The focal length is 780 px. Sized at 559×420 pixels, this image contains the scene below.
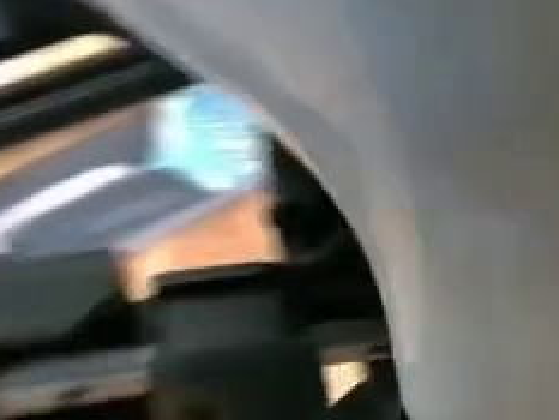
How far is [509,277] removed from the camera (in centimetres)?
6.7

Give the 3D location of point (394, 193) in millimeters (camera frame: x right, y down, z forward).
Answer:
(10, -2, 69)

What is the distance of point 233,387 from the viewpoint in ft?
0.452

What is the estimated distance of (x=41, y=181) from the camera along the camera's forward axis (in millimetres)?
547

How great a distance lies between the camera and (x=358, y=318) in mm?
134

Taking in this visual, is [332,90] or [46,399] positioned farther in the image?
[46,399]

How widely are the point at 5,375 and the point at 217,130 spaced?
378 millimetres

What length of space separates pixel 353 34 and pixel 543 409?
41 mm

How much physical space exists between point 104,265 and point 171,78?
458 millimetres

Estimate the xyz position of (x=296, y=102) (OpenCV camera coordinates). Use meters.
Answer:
(0.002, -0.009, 0.070)

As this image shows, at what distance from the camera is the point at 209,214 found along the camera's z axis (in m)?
0.457

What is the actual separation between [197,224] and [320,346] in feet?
1.071

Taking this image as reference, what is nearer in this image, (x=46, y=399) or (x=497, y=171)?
(x=497, y=171)

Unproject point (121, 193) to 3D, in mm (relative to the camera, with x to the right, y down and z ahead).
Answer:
(-91, -9, 501)

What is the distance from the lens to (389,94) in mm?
63

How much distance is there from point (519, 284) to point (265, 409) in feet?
0.258

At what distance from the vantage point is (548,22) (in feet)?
0.176

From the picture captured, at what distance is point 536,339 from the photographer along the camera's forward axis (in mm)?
69

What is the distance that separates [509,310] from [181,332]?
0.280 feet

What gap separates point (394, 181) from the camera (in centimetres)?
6.8
